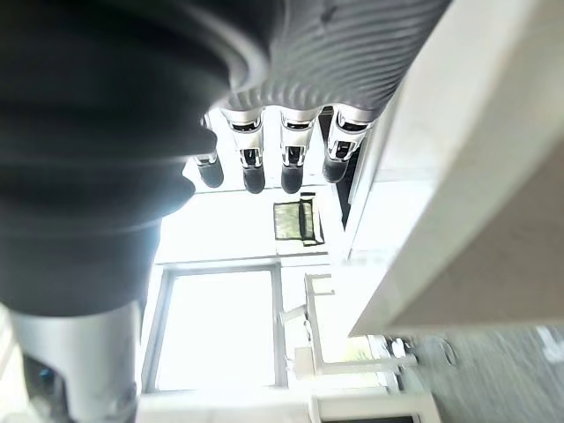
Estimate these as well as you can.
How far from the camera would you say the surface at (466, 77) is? around 15.5 cm
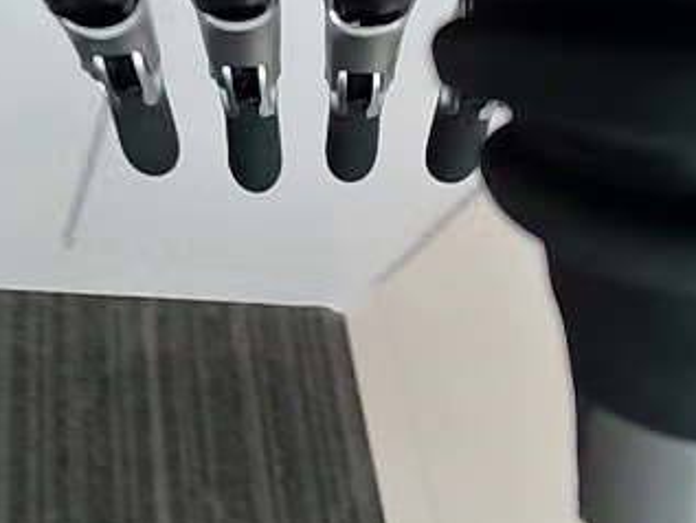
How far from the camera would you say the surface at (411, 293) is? around 79.3 cm
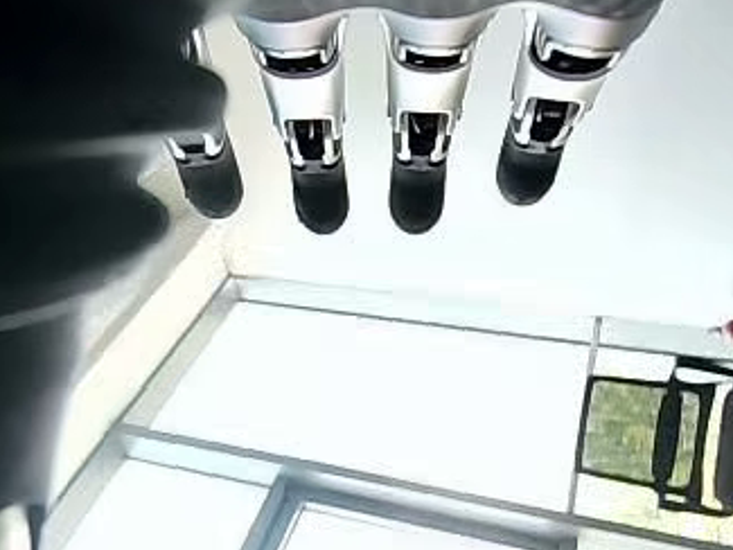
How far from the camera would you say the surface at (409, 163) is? around 19.0 cm
